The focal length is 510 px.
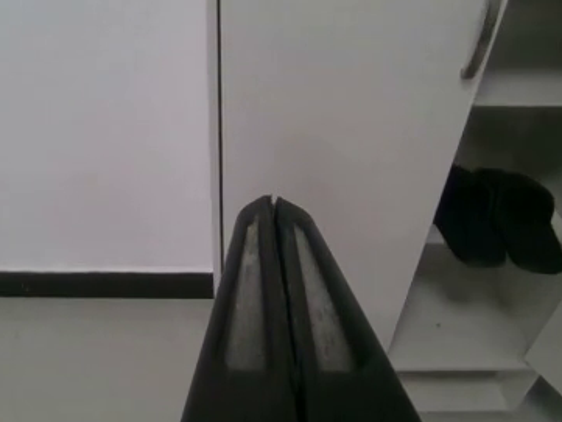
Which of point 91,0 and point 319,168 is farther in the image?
point 91,0

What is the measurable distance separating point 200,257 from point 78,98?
356 millimetres

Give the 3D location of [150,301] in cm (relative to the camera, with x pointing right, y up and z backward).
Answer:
(-26.0, -17.8, -97.5)

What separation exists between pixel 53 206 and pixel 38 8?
329 millimetres

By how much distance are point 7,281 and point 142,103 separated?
18.61 inches

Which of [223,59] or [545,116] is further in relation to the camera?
[545,116]

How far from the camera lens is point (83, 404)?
31.75 inches

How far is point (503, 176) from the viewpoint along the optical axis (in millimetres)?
747

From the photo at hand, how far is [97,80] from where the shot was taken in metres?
0.703

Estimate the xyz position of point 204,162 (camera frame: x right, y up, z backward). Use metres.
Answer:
(-0.122, 0.075, -0.790)

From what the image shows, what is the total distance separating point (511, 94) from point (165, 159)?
0.484m

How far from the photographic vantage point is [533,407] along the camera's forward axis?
88.7 cm

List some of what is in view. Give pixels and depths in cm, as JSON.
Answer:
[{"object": "black slippers", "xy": [500, 218], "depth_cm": 69.8}]

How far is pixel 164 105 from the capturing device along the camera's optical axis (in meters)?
0.734

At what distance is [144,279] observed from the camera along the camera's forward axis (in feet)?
3.101

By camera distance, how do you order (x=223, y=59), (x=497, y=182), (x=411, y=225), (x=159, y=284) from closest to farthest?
(x=223, y=59), (x=411, y=225), (x=497, y=182), (x=159, y=284)

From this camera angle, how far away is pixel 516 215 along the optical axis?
2.298ft

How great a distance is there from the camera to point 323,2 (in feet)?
1.327
